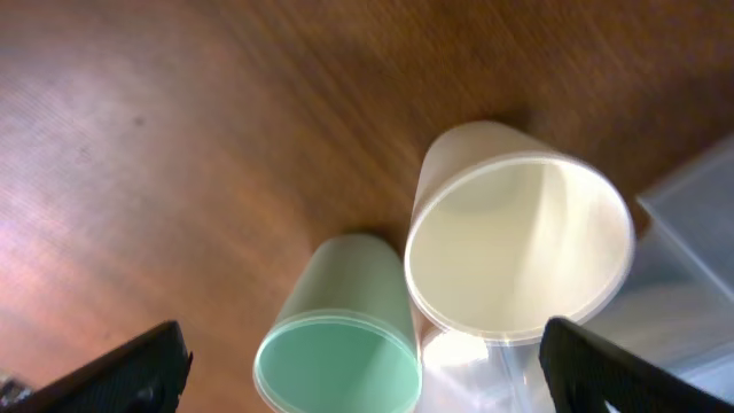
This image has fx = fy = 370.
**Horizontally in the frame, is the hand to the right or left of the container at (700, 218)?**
left

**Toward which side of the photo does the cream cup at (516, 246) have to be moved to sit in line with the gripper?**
left

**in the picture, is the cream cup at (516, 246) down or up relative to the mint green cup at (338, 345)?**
up

